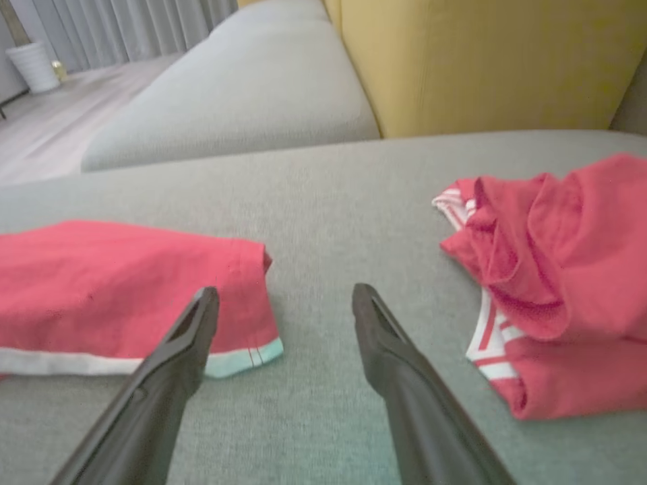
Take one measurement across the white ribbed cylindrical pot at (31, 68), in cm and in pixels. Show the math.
True size: about 28.8 cm
Opposite edges: (20, 74), (51, 60)
Size in pixels = sqrt((51 - 20)^2 + (74 - 60)^2) = 34 px
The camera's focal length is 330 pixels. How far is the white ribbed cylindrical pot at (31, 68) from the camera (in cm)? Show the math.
Distance = focal length * true size / size in pixels = 330 * 28.8 / 34 = 279.5 cm
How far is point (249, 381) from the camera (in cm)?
17.8
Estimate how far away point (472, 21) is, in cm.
38.2
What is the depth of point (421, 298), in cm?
19.9
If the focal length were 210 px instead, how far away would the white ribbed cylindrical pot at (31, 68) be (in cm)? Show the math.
Distance = focal length * true size / size in pixels = 210 * 28.8 / 34 = 177.9 cm
